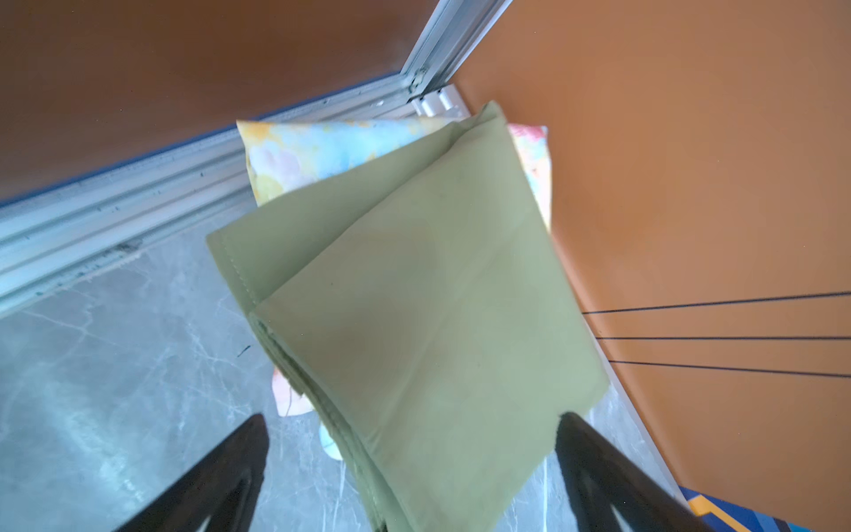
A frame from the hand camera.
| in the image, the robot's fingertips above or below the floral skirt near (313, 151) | below |
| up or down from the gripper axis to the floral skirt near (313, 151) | up |
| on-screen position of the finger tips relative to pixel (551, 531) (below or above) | above |
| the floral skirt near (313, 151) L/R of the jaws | left |
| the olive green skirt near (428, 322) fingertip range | 6 centimeters |
